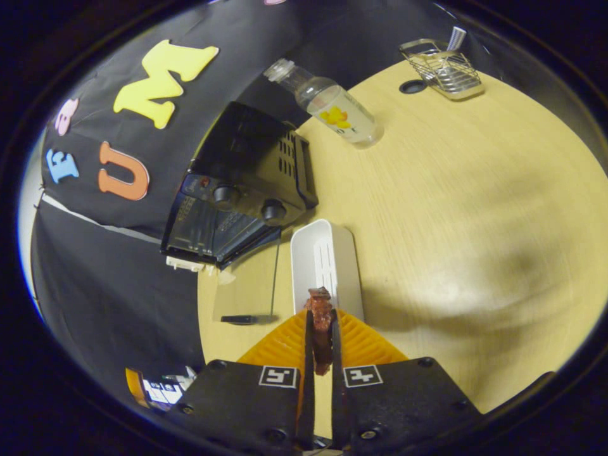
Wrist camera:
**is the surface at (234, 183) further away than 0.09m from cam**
yes

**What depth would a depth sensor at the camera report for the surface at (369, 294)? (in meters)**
approx. 0.205m

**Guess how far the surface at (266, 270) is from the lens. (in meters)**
approx. 0.377m

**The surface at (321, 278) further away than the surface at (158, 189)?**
no

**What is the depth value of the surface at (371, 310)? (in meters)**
approx. 0.196m

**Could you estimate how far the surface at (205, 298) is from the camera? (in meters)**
approx. 0.712m

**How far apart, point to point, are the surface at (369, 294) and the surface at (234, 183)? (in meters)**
approx. 0.209m

